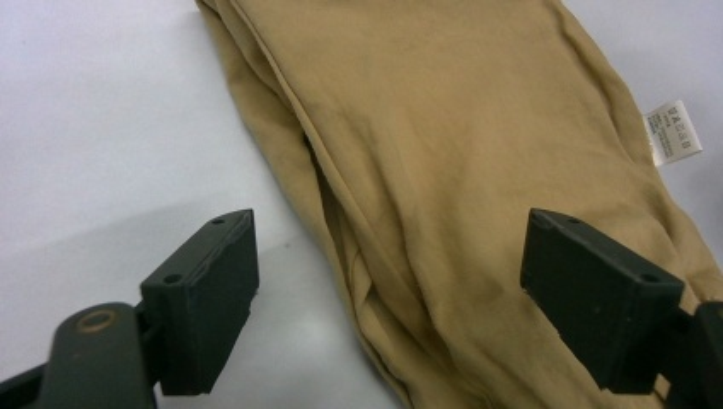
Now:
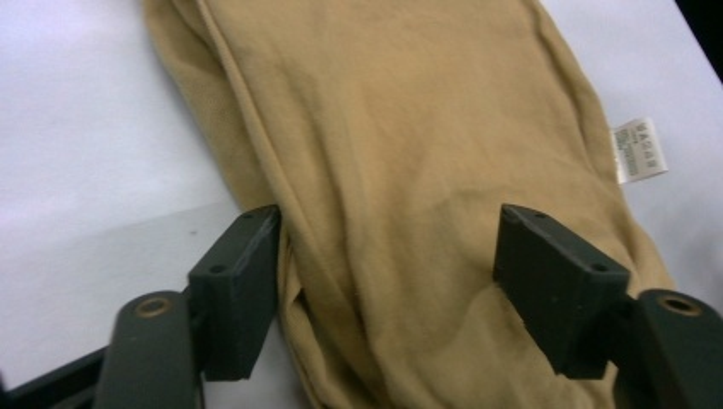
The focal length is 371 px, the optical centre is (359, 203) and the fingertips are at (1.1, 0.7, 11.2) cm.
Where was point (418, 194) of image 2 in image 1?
[463, 199]
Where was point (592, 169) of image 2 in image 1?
[627, 155]
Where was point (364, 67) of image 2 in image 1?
[407, 91]
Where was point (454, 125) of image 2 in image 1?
[490, 131]
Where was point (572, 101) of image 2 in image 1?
[601, 93]
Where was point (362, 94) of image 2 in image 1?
[407, 117]
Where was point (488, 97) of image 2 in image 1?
[519, 101]
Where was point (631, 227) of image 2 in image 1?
[668, 207]
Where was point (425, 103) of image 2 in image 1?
[462, 117]
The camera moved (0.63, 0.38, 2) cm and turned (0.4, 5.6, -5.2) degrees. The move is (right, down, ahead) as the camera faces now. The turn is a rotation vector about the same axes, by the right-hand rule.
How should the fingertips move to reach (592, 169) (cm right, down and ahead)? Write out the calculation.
In image 1: (627, 155)
Lens distortion: small, but there's too little parallax to triangulate reliably
Estimated depth ~ 16.1 cm
Right of the camera = (x - centre x) * depth / focal length = (592 - 359) * 16.1 / 371 = 10.1 cm
Down from the camera = (y - centre y) * depth / focal length = (169 - 203) * 16.1 / 371 = -1.5 cm
From the fingertips = (right, down, depth) - fingertips = (10.1, -1.5, 16.1) - (1.1, 0.7, 11.2) = (9.0, -2.2, 4.9) cm
Between the fingers? no
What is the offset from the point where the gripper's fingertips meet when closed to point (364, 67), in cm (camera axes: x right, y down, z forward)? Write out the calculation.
In image 1: (407, 91)
Lens distortion: small
Without the rotation = (407, 91) rotated by (-0.4, -5.6, 5.2) degrees = (380, 98)
Shift in y = 98 - 67 = 31 px
Pixels from centre = 98 - 203 = -105 px
Depth = (focal length * move down - pixels from centre * move ahead) / shift = (371 * 0.38 - (-105) * 2) / 31 = (140.98 - (-210)) / 31 = 350.98 / 31 = 11.3 cm
Right of the camera = (x - centre x) * depth / focal length = (364 - 359) * 11.3 / 371 = 0.2 cm
Down from the camera = (y - centre y) * depth / focal length = (67 - 203) * 11.3 / 371 = -4.1 cm
From the fingertips = (right, down, depth) - fingertips = (0.2, -4.1, 11.3) - (1.1, 0.7, 11.2) = (-0.9, -4.8, 0.1) cm
Between the fingers? no
